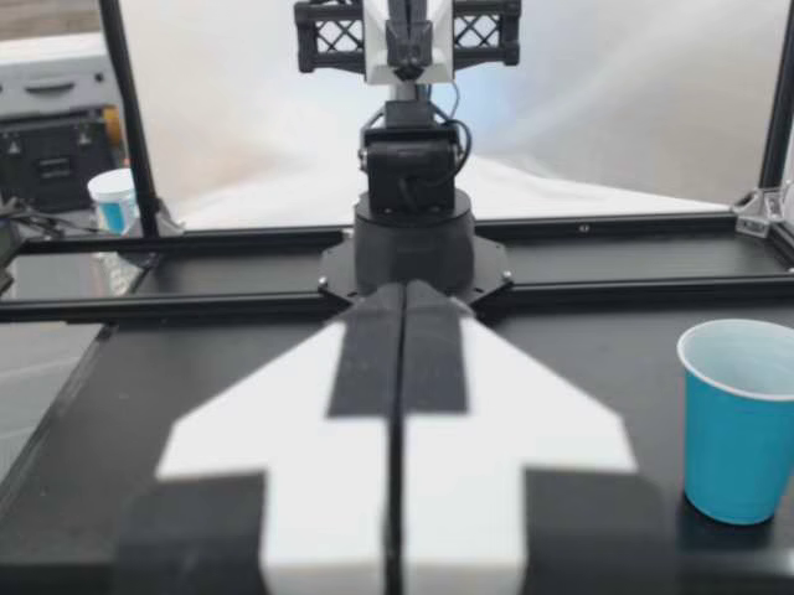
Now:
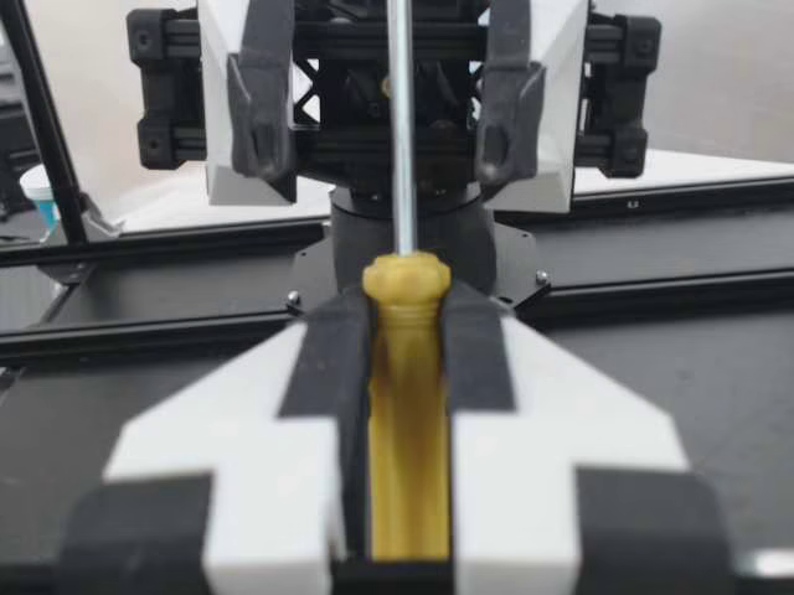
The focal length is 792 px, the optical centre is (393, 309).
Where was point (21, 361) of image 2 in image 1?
[116, 319]
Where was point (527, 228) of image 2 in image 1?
[501, 241]
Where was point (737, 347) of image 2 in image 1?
[643, 331]
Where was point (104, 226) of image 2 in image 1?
[172, 224]
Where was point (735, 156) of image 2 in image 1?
[665, 194]
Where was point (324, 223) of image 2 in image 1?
[344, 231]
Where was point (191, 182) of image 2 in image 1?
[241, 194]
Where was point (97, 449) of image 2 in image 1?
[183, 377]
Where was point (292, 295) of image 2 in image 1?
[322, 280]
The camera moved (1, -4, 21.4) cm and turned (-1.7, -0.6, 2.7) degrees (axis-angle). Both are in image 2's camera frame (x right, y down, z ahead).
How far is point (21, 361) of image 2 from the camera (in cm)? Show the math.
In image 1: (116, 319)
Lens distortion: small
With the camera's turn undone = (116, 319) rotated by (1.7, 0.6, -2.7) degrees = (126, 308)
Parallax in x = 126 − 21 = 105 px
Pixels from centre = 126 − 393 = -267 px
Depth = (focal length × move right − pixels from centre × move ahead) ÷ parallax = (792 × 1 − (-267) × 21.4) ÷ 105 = (792 − (-5713.8)) ÷ 105 = 6505.8 ÷ 105 = 62.0 cm
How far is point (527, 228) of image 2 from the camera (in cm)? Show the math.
In image 1: (501, 241)
Lens distortion: small
With the camera's turn undone = (501, 241) rotated by (1.7, 0.6, -2.7) degrees = (506, 212)
Parallax in x = 506 − 527 = -21 px
Pixels from centre = 506 − 393 = 113 px
Depth = (focal length × move right − pixels from centre × move ahead) ÷ parallax = (792 × 1 − 113 × 21.4) ÷ (-21) = (792 − 2418.2) ÷ (-21) = -1626.2 ÷ (-21) = 77.4 cm
